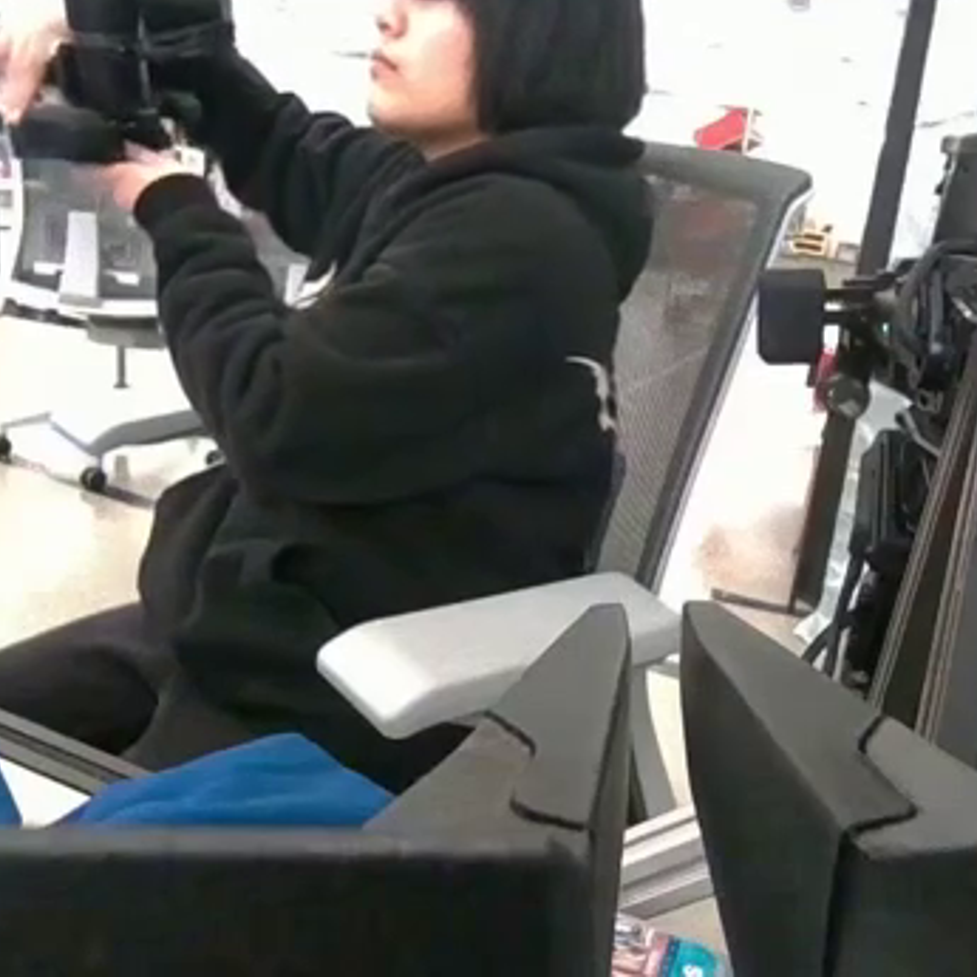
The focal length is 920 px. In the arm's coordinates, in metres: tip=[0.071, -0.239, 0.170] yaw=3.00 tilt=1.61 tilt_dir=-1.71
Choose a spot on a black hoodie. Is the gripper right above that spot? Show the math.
Black hoodie: pixel (474, 270)
Going straight down, the gripper lands: below the picture
Error right in the picture ≈ -0.067 m
Error up in the picture ≈ 0.429 m
Picture right, in the arm's axes = (cos(yaw), sin(yaw)) = (cos(3.00), sin(3.00)) = (-0.990, 0.141)
Picture up, in the arm's axes = (-sin(yaw), cos(yaw)) = (-0.141, -0.990)
Move = error right × picture right + error up × picture up = -0.067 × (-0.990, 0.141) + 0.429 × (-0.141, -0.990) = (0.006, -0.434) m
Target = tip + move = (0.071, -0.239) + (0.006, -0.434) = (0.077, -0.673) m
Length of the move = √(0.006² + (-0.434)²) = 0.434 m
Lined up (within 0.02 m)? 0.434 ≥ 0.02, so no
